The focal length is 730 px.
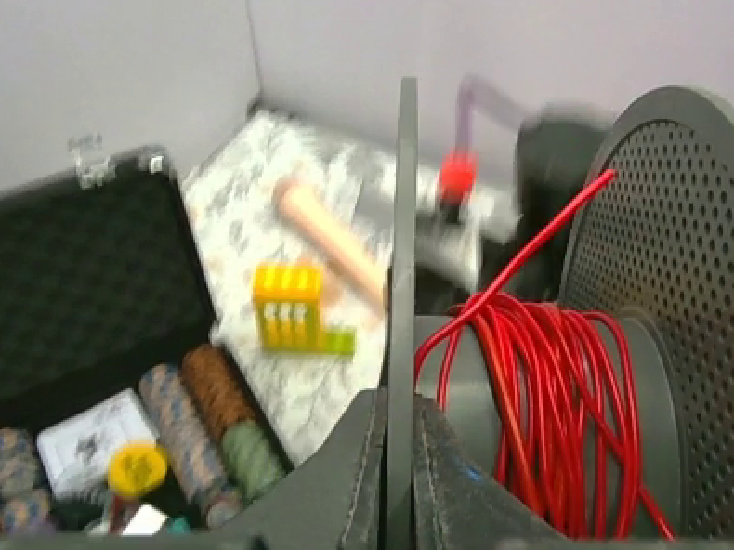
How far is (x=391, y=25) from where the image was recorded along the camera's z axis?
0.894 metres

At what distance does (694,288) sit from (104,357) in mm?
649

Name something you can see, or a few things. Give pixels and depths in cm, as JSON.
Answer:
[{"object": "pale wooden peg", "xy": [331, 233], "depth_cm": 84.8}, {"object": "yellow block", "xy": [290, 309], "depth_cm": 72.2}]

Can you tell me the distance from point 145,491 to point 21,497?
0.103 metres

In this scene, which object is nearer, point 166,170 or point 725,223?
point 725,223

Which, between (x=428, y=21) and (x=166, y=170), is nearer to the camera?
(x=166, y=170)

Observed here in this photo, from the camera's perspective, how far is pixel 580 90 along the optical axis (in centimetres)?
84.2

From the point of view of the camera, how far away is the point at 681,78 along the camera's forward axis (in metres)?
0.779

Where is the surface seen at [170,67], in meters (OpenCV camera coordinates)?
(-0.224, -0.235, 0.859)

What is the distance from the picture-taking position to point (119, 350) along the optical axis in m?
0.711

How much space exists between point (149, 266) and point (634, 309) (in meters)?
0.560

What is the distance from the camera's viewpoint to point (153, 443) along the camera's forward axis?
2.208ft

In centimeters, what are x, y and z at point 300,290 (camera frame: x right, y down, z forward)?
(-6.2, 1.6, 69.7)

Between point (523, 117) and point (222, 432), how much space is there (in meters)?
0.523

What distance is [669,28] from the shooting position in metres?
0.750

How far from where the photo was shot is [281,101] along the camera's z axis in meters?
1.059

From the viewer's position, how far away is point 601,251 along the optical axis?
0.208m

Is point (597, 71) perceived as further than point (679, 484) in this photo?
Yes
